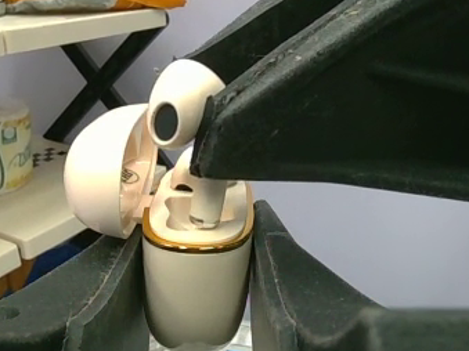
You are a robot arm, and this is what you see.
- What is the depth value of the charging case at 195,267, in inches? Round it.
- The camera is 4 inches from the charging case at 195,267.
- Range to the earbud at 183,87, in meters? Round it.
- 0.10 meters.
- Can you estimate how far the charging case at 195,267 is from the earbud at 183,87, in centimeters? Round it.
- My estimate is 3 centimeters.
